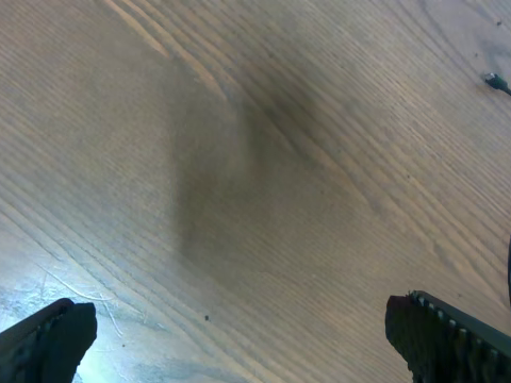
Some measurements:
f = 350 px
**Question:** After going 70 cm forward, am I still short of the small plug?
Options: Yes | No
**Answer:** No

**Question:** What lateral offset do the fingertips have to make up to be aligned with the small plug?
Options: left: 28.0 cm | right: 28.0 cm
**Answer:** right: 28.0 cm

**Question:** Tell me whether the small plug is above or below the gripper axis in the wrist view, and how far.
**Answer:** up: 1.7 cm

